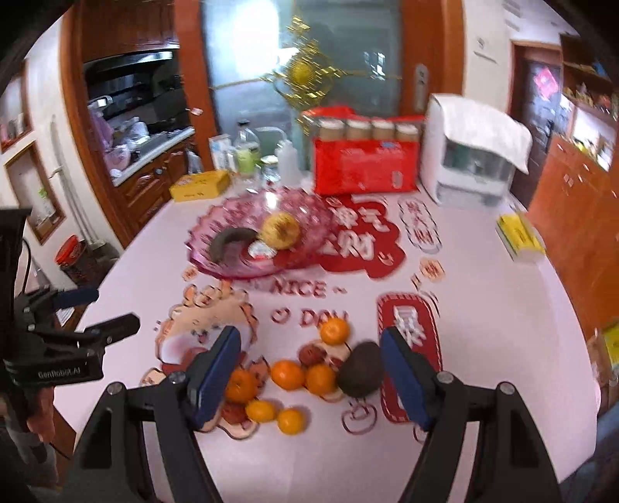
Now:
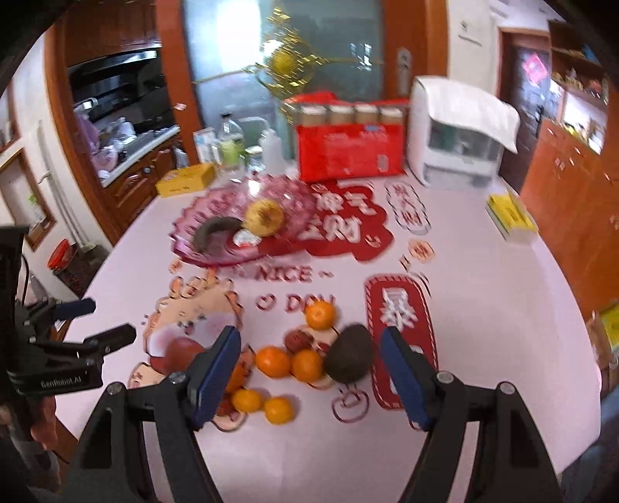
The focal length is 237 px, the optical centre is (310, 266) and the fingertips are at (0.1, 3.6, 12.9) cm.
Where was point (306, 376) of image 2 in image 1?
[319, 389]
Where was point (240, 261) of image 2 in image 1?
[257, 275]
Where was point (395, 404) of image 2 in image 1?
[401, 418]
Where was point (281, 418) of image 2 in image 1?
[293, 429]
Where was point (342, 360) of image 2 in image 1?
[354, 376]
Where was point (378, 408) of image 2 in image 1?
[385, 421]
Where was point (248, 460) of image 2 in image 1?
[258, 468]
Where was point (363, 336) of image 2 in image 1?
[374, 353]
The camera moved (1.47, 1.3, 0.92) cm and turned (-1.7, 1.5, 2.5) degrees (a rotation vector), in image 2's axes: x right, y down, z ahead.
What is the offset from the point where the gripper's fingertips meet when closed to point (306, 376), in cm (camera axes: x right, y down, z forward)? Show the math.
Match in image 1: (319, 389)
Lens distortion: too large to triangulate
Estimated depth ≈ 24.6 cm
Right of the camera ≈ -0.4 cm
Down from the camera ≈ 12.4 cm
Offset = (right, down, depth) − fingertips = (-0.4, 12.4, 24.6) − (0.1, 3.6, 12.9) = (-0.5, 8.8, 11.7) cm
If I closed now, would that point be between the fingertips? no
